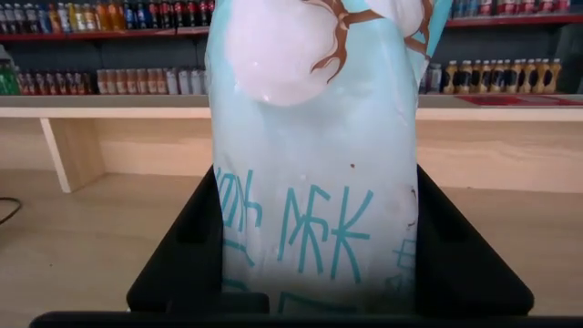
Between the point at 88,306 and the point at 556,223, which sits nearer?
the point at 88,306

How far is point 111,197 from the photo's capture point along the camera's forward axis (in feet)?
1.721

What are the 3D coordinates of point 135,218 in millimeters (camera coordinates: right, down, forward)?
(-244, 79, 461)

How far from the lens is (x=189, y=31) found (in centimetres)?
183.6

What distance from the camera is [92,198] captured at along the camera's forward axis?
52.1 centimetres

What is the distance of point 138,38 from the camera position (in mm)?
2023

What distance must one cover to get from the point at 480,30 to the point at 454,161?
158.8cm

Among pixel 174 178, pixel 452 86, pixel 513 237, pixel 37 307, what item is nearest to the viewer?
pixel 37 307

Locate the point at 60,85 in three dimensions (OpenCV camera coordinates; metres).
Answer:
(-1.569, -0.556, 1.994)

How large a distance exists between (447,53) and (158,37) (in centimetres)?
185.4

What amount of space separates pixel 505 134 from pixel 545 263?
211 millimetres

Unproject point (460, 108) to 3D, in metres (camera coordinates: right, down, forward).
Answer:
(0.240, -0.083, 0.425)

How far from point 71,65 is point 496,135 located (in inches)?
104.68

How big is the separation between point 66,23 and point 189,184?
1985mm

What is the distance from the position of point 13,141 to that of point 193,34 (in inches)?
57.98

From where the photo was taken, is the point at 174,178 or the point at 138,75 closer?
the point at 174,178

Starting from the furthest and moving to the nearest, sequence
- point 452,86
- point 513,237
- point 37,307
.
point 452,86 → point 513,237 → point 37,307

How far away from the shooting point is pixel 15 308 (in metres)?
0.305

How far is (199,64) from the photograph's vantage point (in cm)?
199.8

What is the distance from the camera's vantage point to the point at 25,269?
1.170 ft

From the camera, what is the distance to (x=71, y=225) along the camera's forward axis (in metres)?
0.444

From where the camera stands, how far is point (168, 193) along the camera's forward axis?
532 mm

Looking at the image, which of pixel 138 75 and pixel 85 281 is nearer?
pixel 85 281
